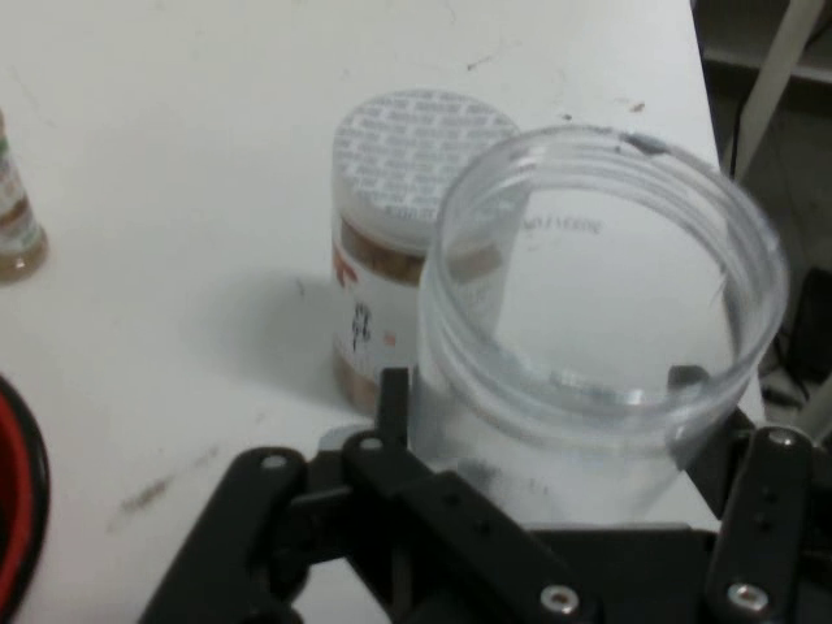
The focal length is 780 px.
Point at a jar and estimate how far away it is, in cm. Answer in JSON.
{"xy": [403, 143], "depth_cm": 25.2}
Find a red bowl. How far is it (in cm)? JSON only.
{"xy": [24, 468], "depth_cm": 23.2}
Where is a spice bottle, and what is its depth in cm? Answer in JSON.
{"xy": [21, 233], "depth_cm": 34.3}
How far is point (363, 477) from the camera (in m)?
0.133
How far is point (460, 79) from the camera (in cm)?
48.2
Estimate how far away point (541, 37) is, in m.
0.520
